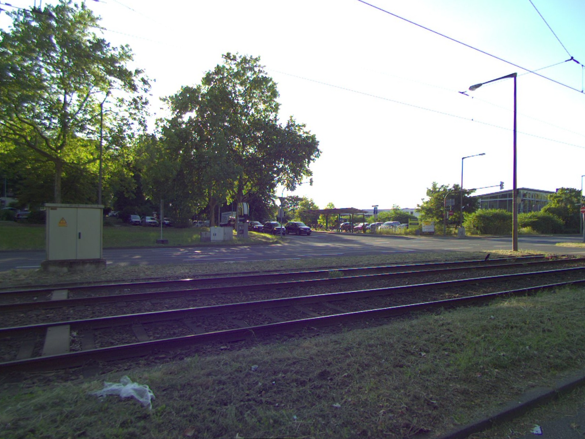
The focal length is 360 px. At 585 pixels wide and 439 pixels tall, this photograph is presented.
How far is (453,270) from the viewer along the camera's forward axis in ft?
40.5

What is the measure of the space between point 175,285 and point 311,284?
348 cm

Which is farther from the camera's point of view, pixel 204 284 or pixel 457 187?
pixel 457 187

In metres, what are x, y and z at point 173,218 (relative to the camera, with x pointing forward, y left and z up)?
(50.09, 16.86, 0.10)

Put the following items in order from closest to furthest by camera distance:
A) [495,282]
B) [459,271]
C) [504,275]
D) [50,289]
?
[50,289]
[495,282]
[504,275]
[459,271]

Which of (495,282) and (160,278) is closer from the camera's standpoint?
(160,278)

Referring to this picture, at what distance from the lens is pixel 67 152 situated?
1171 inches

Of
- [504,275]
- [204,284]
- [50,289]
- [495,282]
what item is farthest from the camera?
[504,275]

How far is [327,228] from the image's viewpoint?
56235 millimetres

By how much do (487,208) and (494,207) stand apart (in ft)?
5.51

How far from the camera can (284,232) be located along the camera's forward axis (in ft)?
150

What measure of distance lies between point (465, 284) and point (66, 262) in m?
10.6

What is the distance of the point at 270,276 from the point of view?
34.6 feet

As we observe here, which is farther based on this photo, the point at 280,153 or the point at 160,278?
the point at 280,153

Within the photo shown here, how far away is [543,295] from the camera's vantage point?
7316 mm

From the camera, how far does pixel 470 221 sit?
56509 millimetres

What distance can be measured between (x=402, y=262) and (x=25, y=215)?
44914mm

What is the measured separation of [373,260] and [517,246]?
1301cm

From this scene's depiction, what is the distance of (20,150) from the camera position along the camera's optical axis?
87.5 ft

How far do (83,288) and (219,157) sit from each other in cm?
2576

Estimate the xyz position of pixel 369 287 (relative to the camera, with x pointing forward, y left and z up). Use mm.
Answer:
(8865, -1869, -1586)

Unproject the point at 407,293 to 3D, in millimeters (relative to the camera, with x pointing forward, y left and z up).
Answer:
(8324, -2603, -1624)

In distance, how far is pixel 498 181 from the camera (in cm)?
4132
